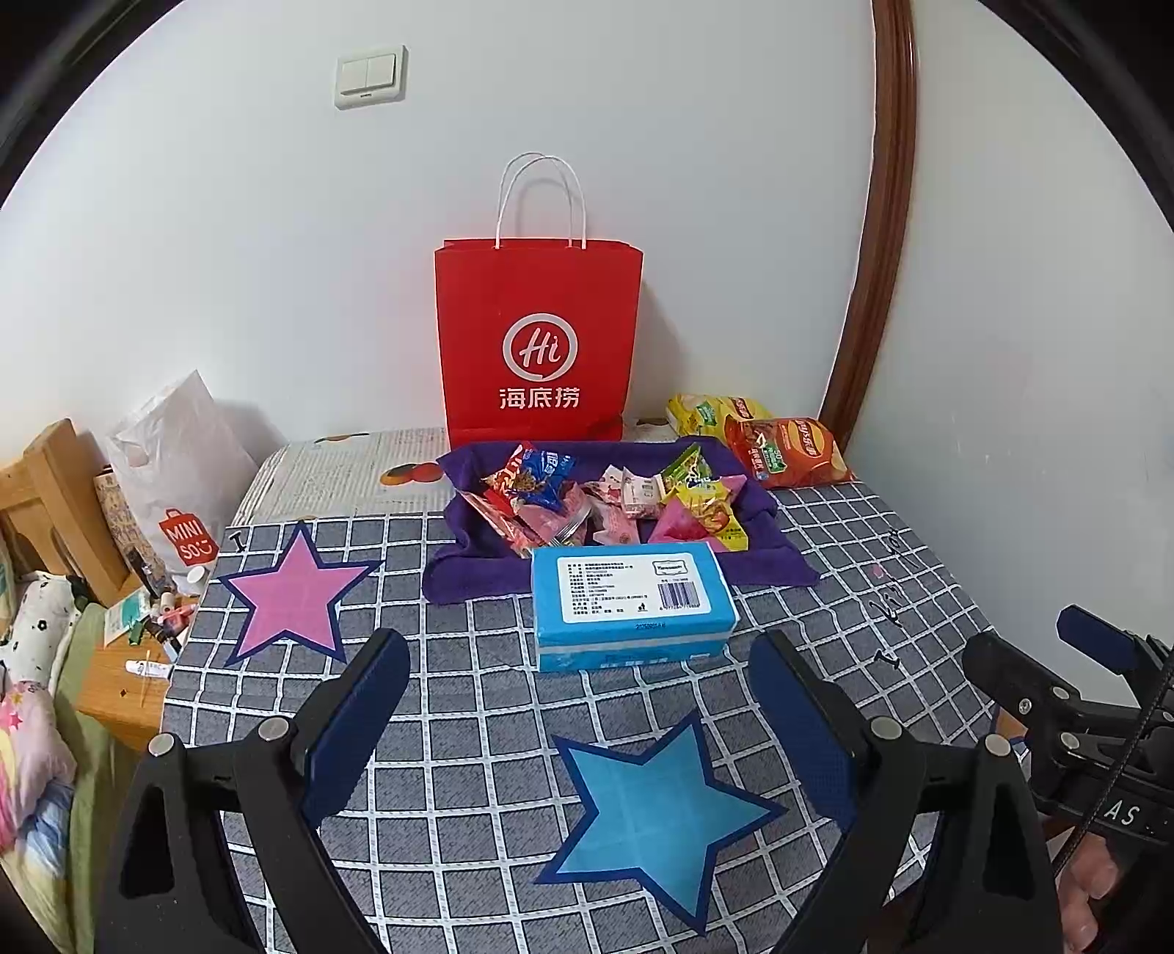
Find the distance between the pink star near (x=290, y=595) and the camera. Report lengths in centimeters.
37.2 cm.
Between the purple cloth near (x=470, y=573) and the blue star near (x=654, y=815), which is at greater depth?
The purple cloth.
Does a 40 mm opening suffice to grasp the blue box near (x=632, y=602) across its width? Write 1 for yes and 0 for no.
0
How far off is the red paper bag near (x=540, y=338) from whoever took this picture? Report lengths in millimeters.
477 mm.
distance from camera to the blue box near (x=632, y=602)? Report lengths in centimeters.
33.3 cm.
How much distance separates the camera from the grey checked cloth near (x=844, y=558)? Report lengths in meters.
0.464 m.
